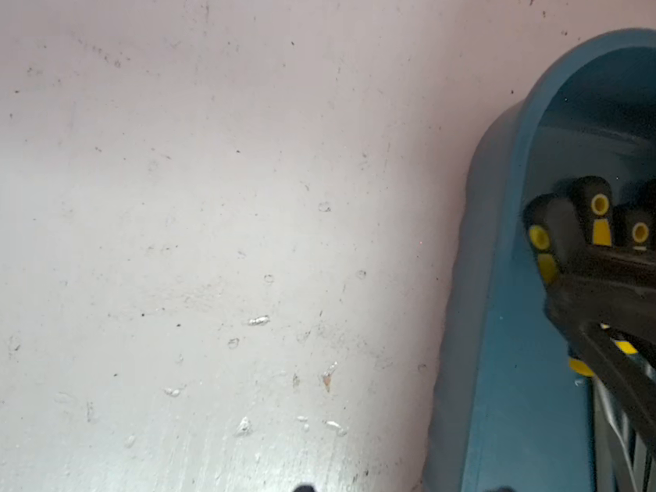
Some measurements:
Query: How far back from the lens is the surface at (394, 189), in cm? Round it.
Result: About 21 cm.
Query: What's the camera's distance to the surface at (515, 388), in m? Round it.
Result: Looks like 0.22 m.
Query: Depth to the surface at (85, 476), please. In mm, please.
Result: Maybe 199 mm.
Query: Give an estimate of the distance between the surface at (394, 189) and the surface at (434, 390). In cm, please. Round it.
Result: It comes to 8 cm.
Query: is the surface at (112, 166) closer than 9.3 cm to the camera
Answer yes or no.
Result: no
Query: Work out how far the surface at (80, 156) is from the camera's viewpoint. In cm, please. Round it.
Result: Maybe 19 cm.
